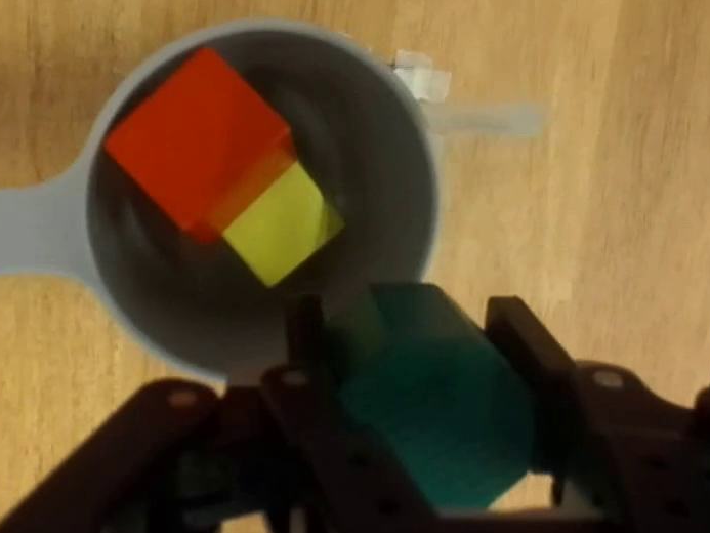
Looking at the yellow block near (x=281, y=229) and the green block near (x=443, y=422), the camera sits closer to the green block.
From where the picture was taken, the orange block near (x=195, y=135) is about 6.3 inches away.
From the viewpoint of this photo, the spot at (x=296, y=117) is 8.9 inches away.
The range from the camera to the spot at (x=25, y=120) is 8.0 inches.
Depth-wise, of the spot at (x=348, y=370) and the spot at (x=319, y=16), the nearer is the spot at (x=348, y=370).
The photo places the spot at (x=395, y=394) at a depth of 5.4 inches.
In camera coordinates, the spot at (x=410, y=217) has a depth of 7.7 inches.
